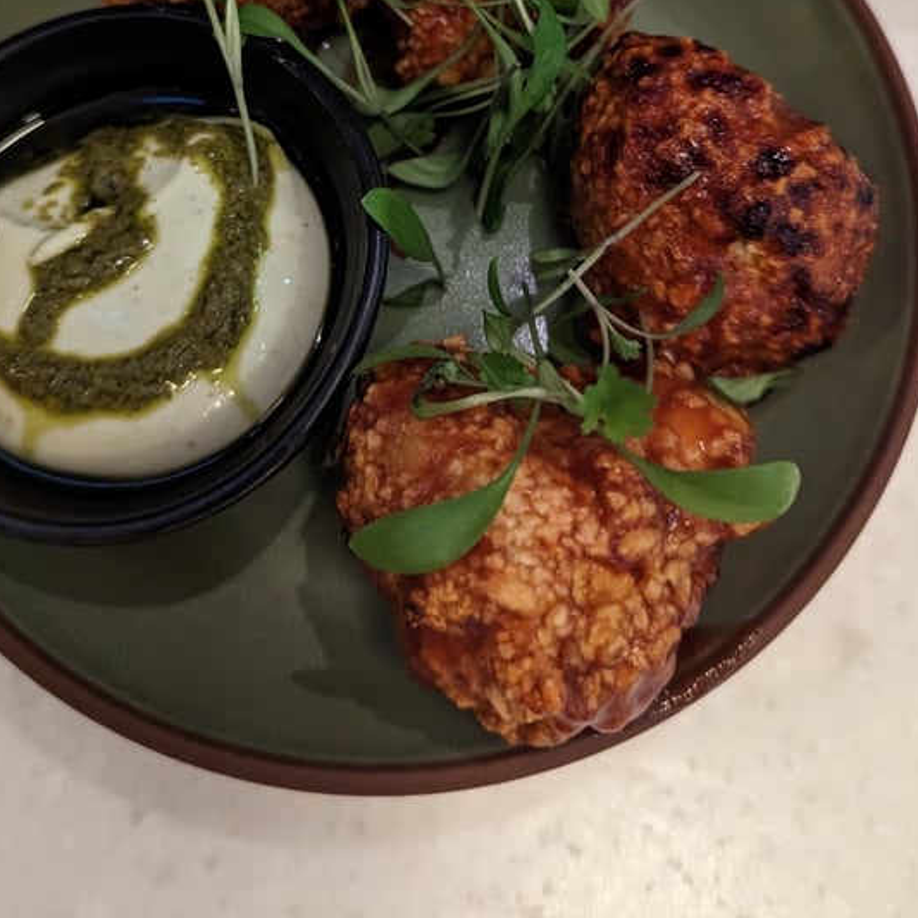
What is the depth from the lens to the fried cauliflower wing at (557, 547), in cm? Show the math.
Edge pixels: (350, 532), (746, 532)
True size across the view ≈ 6.0 cm
Size in pixels = 746 - 350 = 396 px
Focal length ≈ 1220 px
Depth = focal length × true size / size in pixels = 1220 × 6.0 / 396 = 18.5 cm
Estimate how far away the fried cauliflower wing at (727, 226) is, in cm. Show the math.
Edge pixels: (709, 45), (709, 375)
True size across the view ≈ 5.5 cm
Size in pixels = 375 - 45 = 330 px
Depth = focal length × true size / size in pixels = 1220 × 5.5 / 330 = 20.3 cm
